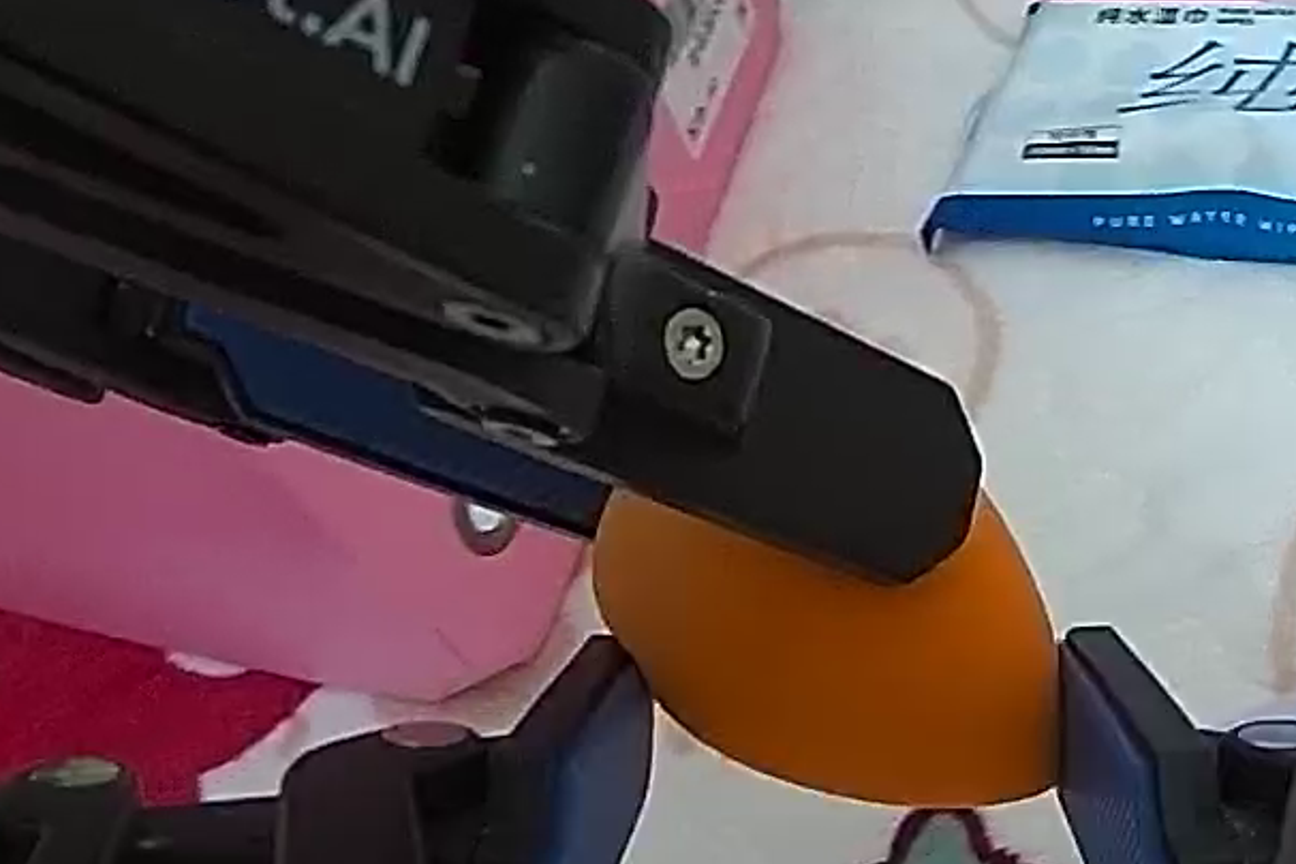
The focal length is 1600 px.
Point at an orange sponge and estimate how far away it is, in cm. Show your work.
Location: (912, 698)
Opposite edges: (623, 646), (1055, 654)
Span in pixels = √((1055 − 623)² + (654 − 646)²) = 432 px
Real span ≈ 3.9 cm
Distance = focal length × real span ÷ span in pixels = 1600 × 3.9 ÷ 432 = 14.4 cm
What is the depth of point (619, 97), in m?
0.082
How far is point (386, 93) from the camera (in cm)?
7.3
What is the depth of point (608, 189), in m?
0.082
